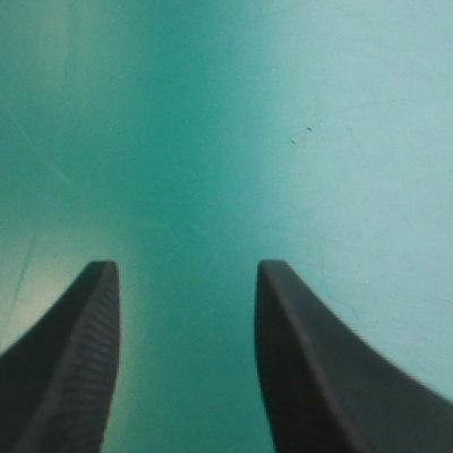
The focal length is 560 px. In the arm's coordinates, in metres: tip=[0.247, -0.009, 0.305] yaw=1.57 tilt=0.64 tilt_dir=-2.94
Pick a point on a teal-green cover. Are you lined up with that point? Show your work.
Teal-green cover: at (281, 79)
Going straight down, the gripper lands at: (248, 301)
Offset right in the image ~ 0.030 m
Offset up in the image ~ 0.142 m
Image right, in the arm's axes = (cos(yaw), sin(yaw)) = (cos(1.57), sin(1.57)) = (0.001, 1.000)
Image up, in the arm's axes = (-sin(yaw), cos(yaw)) = (-1.000, 0.001)
Move = offset right * image right + offset up * image up = 0.030 * (0.001, 1.000) + 0.142 * (-1.000, 0.001) = (-0.142, 0.030) m
Goal = tip + move = (0.247, -0.009) + (-0.142, 0.030) = (0.105, 0.021) m
Distance to move = sqrt((-0.142)**2 + 0.030**2) = 0.145 m
Lined up (within 0.02 m)? 0.145 >= 0.02, so no
